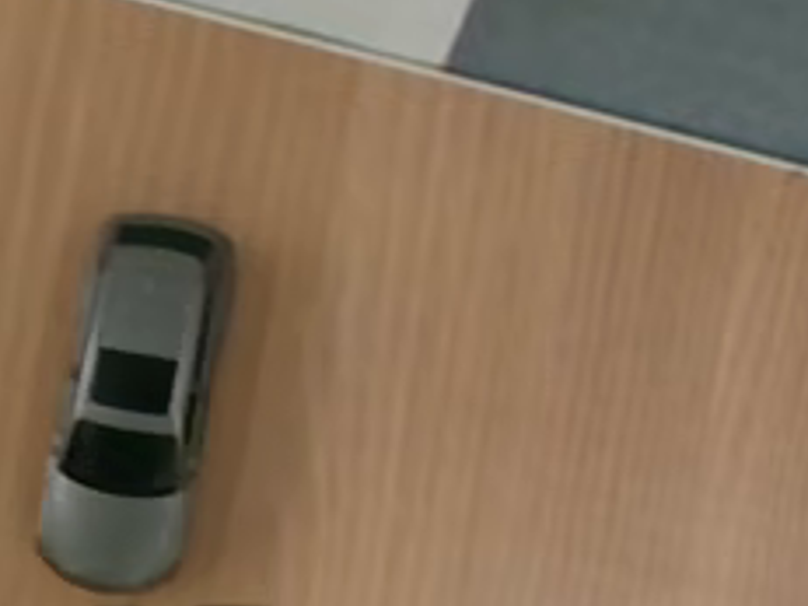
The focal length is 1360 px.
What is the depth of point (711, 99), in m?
0.267
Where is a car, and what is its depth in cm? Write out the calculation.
Position in the image: (155, 303)
Edge pixels: (99, 590), (173, 219)
Size in the image = sqrt((173 - 99)^2 + (590 - 219)^2) = 378 px
Real size ≈ 6.6 cm
Distance = focal length * real size / size in the image = 1360 * 6.6 / 378 = 23.7 cm
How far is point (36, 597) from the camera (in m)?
0.247
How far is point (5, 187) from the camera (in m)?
0.256
